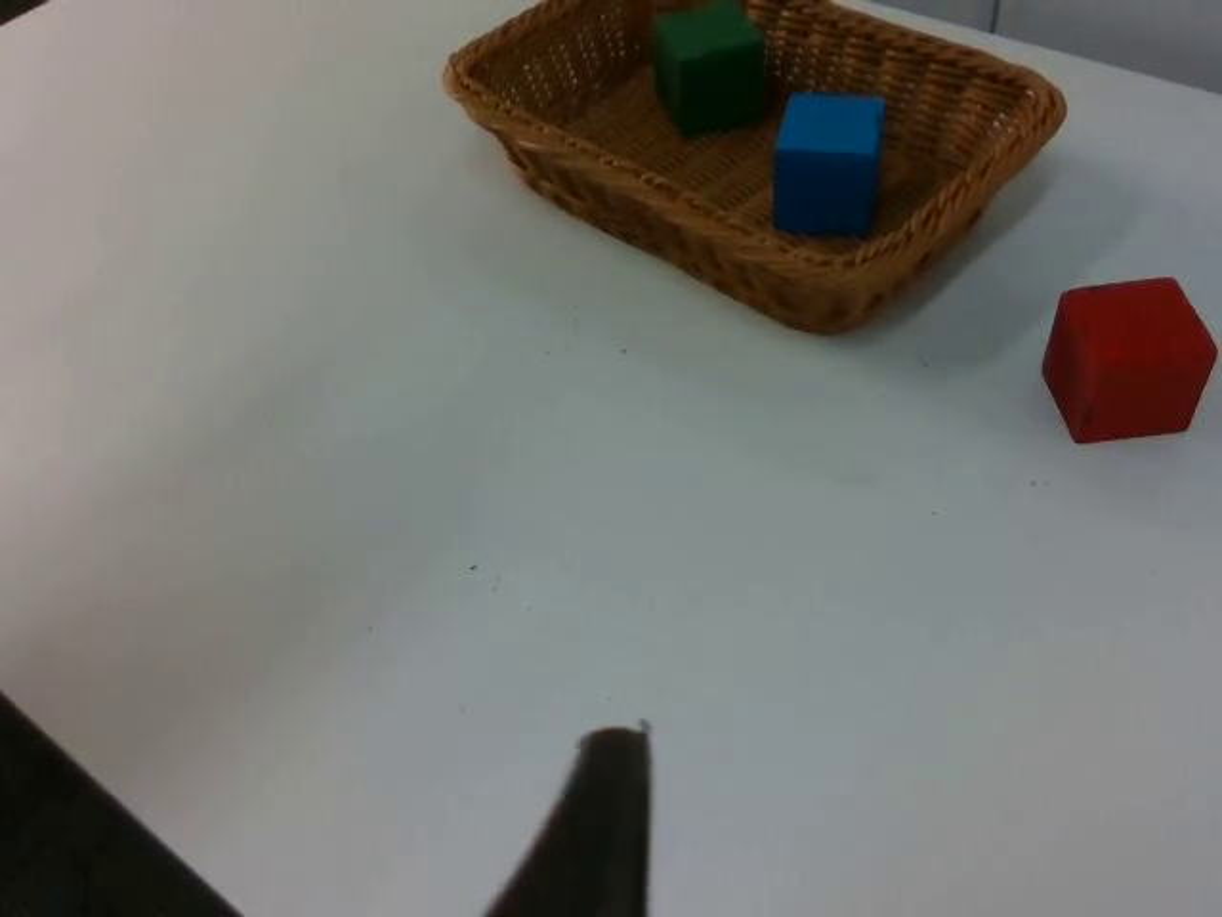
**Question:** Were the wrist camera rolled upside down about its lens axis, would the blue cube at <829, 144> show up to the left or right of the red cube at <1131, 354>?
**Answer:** right

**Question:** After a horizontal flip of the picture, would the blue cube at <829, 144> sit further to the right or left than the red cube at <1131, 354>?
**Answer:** right

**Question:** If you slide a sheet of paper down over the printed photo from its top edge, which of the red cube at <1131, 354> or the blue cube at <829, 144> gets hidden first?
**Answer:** the blue cube

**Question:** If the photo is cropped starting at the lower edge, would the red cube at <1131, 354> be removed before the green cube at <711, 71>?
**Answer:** yes

